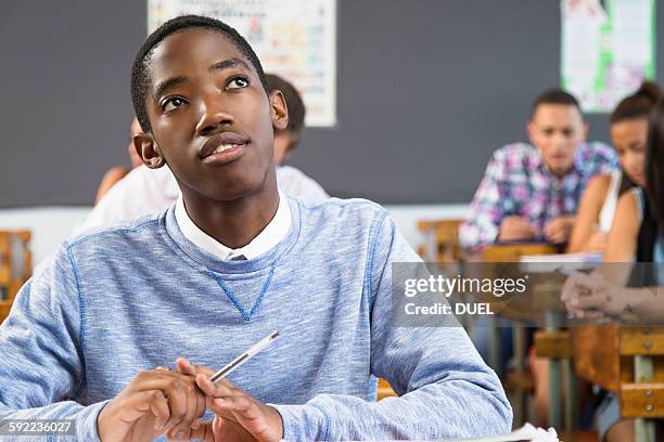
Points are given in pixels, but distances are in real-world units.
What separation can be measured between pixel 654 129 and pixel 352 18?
2800mm

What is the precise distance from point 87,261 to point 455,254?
412 centimetres

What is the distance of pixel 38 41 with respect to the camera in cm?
487

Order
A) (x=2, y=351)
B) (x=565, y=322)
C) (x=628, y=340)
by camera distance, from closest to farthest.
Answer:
(x=2, y=351) < (x=565, y=322) < (x=628, y=340)

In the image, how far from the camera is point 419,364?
3.71 feet

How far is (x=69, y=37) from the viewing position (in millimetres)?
4895

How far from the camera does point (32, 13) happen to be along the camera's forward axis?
486 centimetres

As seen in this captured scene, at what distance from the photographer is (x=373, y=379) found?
1.21m

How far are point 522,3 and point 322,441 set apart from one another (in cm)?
455

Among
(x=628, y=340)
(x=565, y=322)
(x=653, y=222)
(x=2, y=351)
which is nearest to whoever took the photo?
(x=2, y=351)

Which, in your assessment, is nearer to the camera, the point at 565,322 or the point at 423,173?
the point at 565,322

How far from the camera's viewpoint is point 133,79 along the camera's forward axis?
118 cm

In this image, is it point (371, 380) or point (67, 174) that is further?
point (67, 174)

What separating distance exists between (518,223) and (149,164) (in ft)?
11.5

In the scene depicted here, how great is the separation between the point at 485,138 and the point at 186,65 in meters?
4.32

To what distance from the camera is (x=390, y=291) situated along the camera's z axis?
120 centimetres

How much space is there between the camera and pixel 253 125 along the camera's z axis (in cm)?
109

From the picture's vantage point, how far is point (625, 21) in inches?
214

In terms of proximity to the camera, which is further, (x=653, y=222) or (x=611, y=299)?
(x=653, y=222)

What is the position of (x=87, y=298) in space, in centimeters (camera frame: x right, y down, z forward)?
(-27, 8, 116)

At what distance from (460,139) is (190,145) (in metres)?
4.29

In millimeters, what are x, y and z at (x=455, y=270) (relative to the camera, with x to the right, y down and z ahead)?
(134, 54, 1158)

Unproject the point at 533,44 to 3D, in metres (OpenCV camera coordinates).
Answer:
(1.00, -0.88, 5.29)
